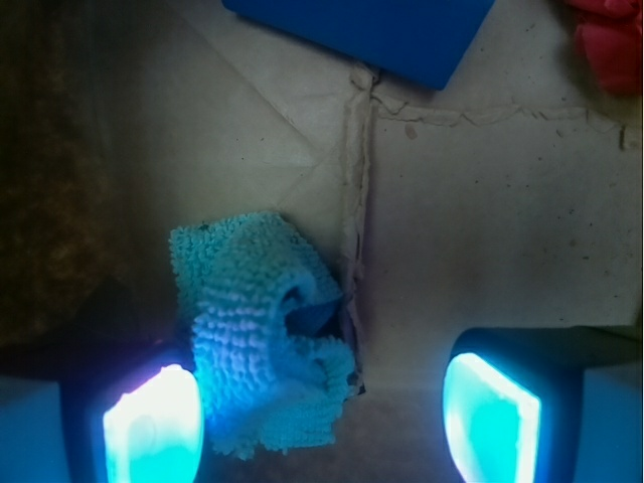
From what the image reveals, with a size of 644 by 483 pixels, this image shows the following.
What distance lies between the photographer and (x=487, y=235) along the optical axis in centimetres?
9.9

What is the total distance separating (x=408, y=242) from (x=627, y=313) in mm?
77

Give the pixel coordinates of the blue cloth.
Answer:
(257, 332)

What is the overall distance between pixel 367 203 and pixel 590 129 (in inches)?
2.70

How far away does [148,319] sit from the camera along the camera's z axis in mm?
120

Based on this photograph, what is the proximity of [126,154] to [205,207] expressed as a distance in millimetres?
32

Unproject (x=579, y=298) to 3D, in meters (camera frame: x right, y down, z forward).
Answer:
(0.086, 0.017, 0.099)

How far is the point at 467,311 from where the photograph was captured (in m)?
0.104

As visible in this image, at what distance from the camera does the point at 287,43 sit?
0.092 meters

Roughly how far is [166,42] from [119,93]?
2.2 centimetres

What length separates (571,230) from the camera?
95 millimetres

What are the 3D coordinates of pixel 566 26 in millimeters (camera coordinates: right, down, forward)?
(73, -62, 83)

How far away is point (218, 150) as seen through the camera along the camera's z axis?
10.3 centimetres

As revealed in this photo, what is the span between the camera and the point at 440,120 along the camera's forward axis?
0.310ft

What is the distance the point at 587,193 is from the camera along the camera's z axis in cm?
9.3
